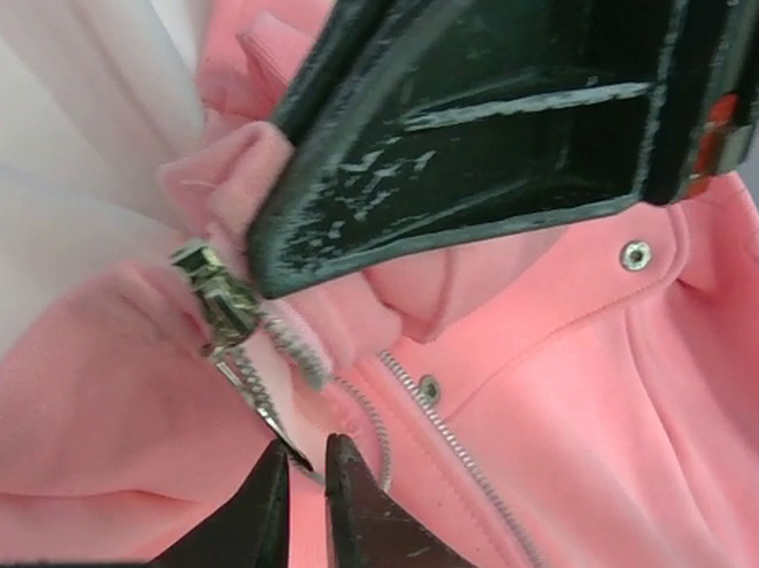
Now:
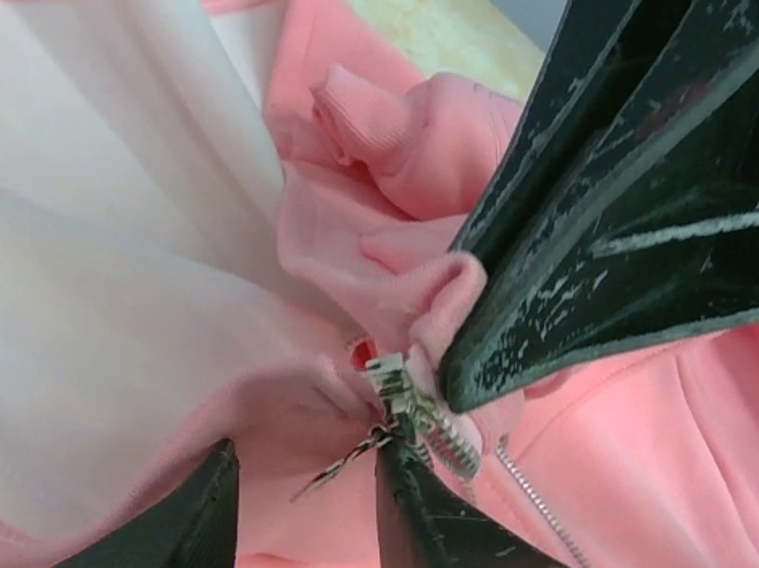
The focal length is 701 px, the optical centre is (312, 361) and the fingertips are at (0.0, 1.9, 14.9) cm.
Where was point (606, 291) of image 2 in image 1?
[435, 174]
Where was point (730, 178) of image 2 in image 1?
[571, 61]
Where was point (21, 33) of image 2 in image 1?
out of view
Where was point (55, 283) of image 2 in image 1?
out of view
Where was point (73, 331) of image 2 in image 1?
out of view
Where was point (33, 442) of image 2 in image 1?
out of view
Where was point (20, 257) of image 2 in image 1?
out of view
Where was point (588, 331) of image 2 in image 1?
[420, 220]
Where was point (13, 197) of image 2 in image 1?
out of view
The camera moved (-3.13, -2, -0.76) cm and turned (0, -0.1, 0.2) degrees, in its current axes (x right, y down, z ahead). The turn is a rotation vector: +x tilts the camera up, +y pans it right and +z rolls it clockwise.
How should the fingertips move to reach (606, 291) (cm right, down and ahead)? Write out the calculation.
In image 1: (435, 174)
Lens distortion: small
With the camera's turn undone = (435, 174) rotated by (0, 0.1, -0.2) degrees = (436, 174)
Parallax in x = 436 − 606 = -170 px
Pixels from centre = 436 − 312 = 124 px
Depth = (focal length × move right − pixels from centre × move ahead) / parallax = (701 × (-3.13) − 124 × (-0.76)) / (-170) = (-2194.13 − (-94.24)) / (-170) = -2099.89 / (-170) = 12.4 cm
Right of the camera = (x − centre x) × depth / focal length = (606 − 312) × 12.4 / 701 = 5.2 cm
Down from the camera = (y − centre y) × depth / focal length = (291 − 361) × 12.4 / 701 = -1.2 cm
From the fingertips = (right, down, depth) − fingertips = (5.2, -1.2, 12.4) − (0.0, 1.9, 14.9) = (5.2, -3.1, -2.5) cm
Between the fingers? no
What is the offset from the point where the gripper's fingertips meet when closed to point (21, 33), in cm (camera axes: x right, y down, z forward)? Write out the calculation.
In image 1: out of view, so can't triangulate
Depth by eye ≈ 29.6 cm
Right of the camera ≈ -12.4 cm
Down from the camera ≈ -14.1 cm
From the fingertips = (right, down, depth) − fingertips = (-12.4, -14.1, 29.6) − (0.0, 1.9, 14.9) = (-12.4, -16.0, 14.7) cm
Between the fingers? no
